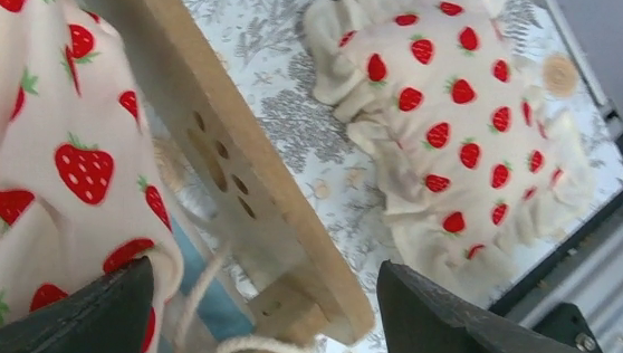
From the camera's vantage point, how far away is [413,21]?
0.333m

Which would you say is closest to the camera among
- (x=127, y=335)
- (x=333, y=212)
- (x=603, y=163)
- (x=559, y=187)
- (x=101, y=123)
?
(x=127, y=335)

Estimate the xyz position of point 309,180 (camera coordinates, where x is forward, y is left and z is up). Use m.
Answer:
(0.353, 0.002, -0.003)

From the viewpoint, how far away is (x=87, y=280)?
0.421ft

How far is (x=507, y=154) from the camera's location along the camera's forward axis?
1.129 ft

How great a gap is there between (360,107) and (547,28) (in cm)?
22.0

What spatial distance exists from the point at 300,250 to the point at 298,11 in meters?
0.231

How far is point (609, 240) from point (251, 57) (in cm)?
36.3

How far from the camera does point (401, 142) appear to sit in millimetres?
338

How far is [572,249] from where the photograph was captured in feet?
1.486

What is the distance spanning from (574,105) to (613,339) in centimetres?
21.3

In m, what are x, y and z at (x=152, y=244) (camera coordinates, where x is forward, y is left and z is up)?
(0.141, 0.048, -0.020)

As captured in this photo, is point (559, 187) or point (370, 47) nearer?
point (370, 47)

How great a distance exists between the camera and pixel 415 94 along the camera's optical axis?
32.8 cm

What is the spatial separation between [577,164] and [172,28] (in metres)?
0.363

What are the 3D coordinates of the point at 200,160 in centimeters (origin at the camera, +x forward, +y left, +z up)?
(24.5, 5.7, 0.8)

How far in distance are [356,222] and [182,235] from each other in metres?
0.176

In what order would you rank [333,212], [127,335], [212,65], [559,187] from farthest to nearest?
[559,187]
[333,212]
[212,65]
[127,335]

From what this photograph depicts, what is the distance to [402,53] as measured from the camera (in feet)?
1.062

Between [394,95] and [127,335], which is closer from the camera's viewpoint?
[127,335]

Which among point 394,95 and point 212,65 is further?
point 394,95

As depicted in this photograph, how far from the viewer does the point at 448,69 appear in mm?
330

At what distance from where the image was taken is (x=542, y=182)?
0.372 metres
